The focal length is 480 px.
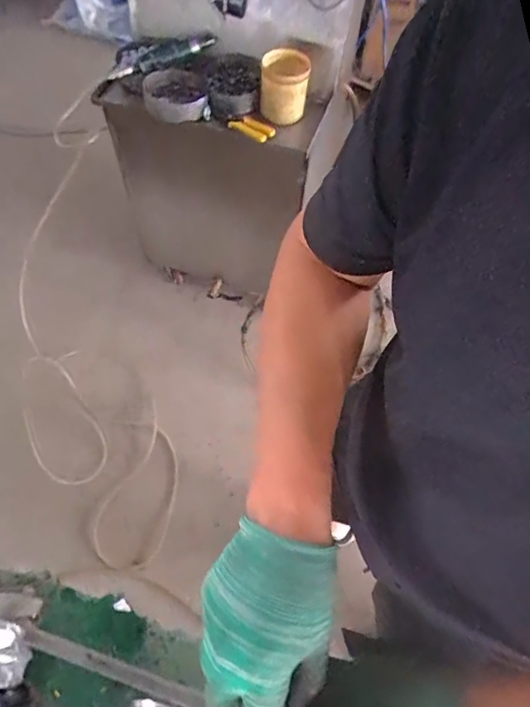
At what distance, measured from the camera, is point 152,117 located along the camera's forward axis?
1.124m

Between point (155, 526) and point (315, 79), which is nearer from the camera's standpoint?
point (315, 79)

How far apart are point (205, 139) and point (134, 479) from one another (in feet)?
3.304

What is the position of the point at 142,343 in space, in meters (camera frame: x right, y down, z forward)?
(-0.417, -0.032, 1.649)

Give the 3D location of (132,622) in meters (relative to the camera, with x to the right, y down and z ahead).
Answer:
(-0.352, 0.713, 1.279)

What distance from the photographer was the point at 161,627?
1295mm

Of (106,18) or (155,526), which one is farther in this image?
(106,18)

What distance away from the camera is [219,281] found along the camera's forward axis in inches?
62.41

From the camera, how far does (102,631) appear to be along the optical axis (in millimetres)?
1252

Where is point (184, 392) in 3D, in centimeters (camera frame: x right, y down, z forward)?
(-26.9, 13.1, 161.2)

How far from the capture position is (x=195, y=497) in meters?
1.432

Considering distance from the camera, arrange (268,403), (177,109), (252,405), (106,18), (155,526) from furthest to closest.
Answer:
(106,18) → (252,405) → (155,526) → (177,109) → (268,403)

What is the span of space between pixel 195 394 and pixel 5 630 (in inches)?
45.09

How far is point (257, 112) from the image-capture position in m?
1.073

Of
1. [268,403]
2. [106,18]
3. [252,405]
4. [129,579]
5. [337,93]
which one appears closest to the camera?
[268,403]

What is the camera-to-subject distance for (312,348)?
38.6 cm

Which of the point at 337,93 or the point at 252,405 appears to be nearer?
the point at 337,93

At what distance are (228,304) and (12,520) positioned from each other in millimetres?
983

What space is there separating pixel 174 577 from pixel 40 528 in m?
0.472

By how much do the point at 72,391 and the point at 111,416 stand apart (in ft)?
0.479

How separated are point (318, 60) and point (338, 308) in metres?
0.887

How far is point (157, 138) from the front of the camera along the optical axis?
3.990 ft

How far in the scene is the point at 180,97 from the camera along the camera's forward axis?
1.048 m
